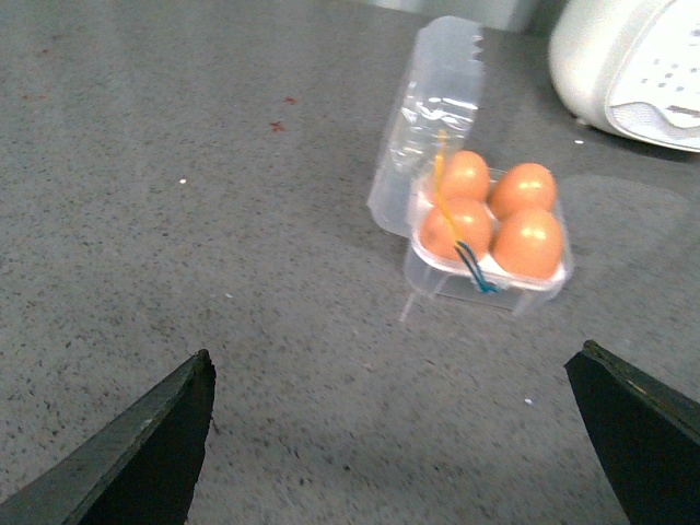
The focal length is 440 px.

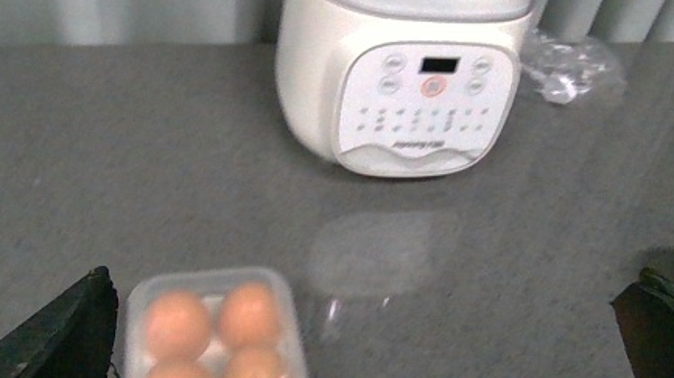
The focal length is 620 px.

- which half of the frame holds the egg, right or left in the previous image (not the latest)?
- Right
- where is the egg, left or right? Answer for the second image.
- Left
